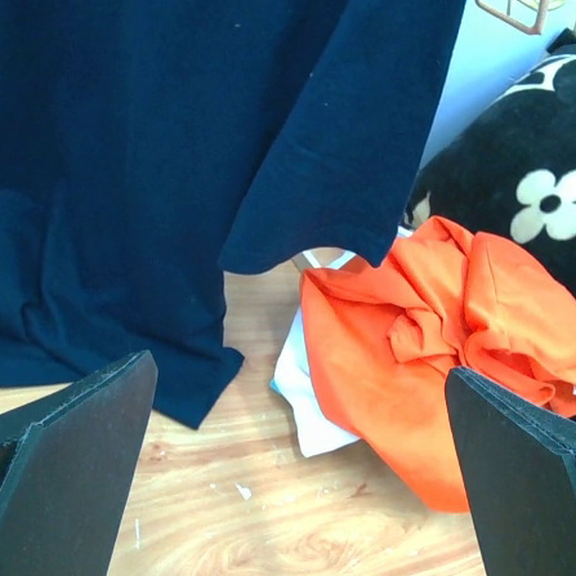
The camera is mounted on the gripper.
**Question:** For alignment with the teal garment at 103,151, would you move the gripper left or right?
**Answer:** left

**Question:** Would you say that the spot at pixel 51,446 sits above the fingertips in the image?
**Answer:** no

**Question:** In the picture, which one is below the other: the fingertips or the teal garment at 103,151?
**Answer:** the fingertips

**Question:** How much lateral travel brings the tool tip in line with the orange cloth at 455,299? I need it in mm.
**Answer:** right by 139 millimeters

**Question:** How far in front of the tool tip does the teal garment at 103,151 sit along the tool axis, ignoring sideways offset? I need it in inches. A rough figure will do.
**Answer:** 10 inches

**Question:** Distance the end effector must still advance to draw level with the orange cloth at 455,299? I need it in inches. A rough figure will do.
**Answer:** 9 inches

